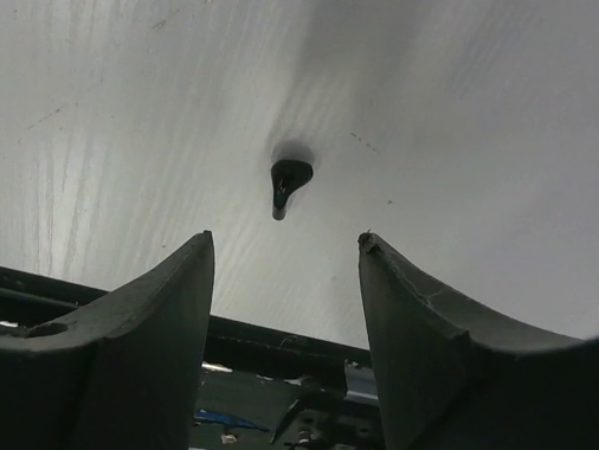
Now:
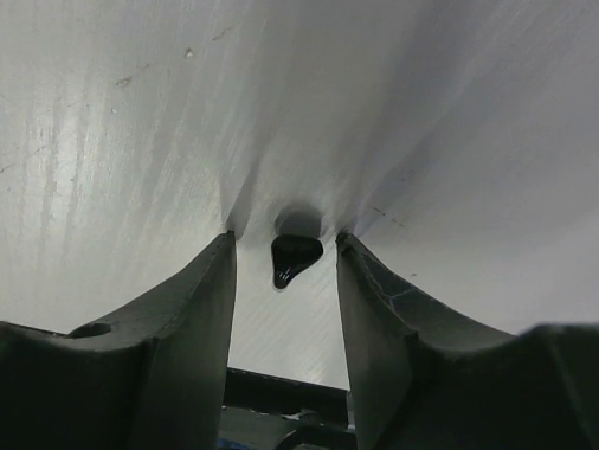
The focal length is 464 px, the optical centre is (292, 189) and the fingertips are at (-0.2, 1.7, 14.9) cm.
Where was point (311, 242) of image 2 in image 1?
[303, 166]
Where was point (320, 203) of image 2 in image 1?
[309, 130]
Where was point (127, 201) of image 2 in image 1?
[154, 136]
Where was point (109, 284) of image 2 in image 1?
[134, 225]
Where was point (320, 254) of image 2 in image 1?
[310, 175]
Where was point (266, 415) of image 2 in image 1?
[271, 380]
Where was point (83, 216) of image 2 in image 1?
[118, 152]
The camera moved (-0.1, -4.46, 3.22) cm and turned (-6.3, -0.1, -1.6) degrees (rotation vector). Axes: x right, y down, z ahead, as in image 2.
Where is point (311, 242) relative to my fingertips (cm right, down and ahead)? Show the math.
Same point in image 1: (303, 166)
Lens distortion: small
Corrected for the turn = (303, 166) rotated by (6.3, 0.1, 1.6) degrees = (305, 115)
Parallax in y = 115 − 242 = -127 px
Pixels from centre = 115 − 189 = -74 px
Depth = (focal length × move down − pixels from centre × move ahead) ÷ parallax = (464 × (-4.46) − (-74) × 3.22) ÷ (-127) = (-2069.44 − (-238.28)) ÷ (-127) = -1831.16 ÷ (-127) = 14.4 cm
Right of the camera = (x − centre x) × depth ÷ focal length = (311 − 292) × 14.4 ÷ 464 = 0.6 cm
Down from the camera = (y − centre y) × depth ÷ focal length = (242 − 189) × 14.4 ÷ 464 = 1.6 cm
Offset = (right, down, depth) − fingertips = (0.6, 1.6, 14.4) − (-0.2, 1.7, 14.9) = (0.8, -0.1, -0.5) cm
If I closed now, would that point be between the fingertips? yes
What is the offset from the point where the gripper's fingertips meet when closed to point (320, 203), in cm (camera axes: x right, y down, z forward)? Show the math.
Same point in image 1: (309, 130)
Lens distortion: small
Corrected for the turn = (309, 130) rotated by (6.3, 0.1, 1.6) degrees = (313, 78)
Parallax in y = 78 − 203 = -125 px
Pixels from centre = 78 − 189 = -111 px
Depth = (focal length × move down − pixels from centre × move ahead) ÷ parallax = (464 × (-4.46) − (-111) × 3.22) ÷ (-125) = (-2069.44 − (-357.42)) ÷ (-125) = -1712.02 ÷ (-125) = 13.7 cm
Right of the camera = (x − centre x) × depth ÷ focal length = (320 − 292) × 13.7 ÷ 464 = 0.8 cm
Down from the camera = (y − centre y) × depth ÷ focal length = (203 − 189) × 13.7 ÷ 464 = 0.4 cm
Offset = (right, down, depth) − fingertips = (0.8, 0.4, 13.7) − (-0.2, 1.7, 14.9) = (1.0, -1.3, -1.2) cm
If I closed now, would that point be between the fingertips? maybe
